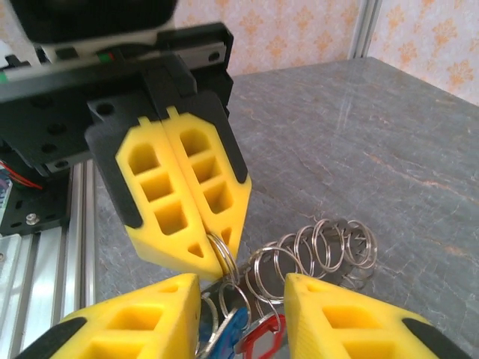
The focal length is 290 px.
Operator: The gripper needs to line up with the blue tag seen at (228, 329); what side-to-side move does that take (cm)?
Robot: Left: 0.5 cm.
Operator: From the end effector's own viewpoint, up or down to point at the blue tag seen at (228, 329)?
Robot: Down.
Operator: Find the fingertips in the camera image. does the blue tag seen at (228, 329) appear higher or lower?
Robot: Lower.
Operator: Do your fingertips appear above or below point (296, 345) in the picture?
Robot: Above.
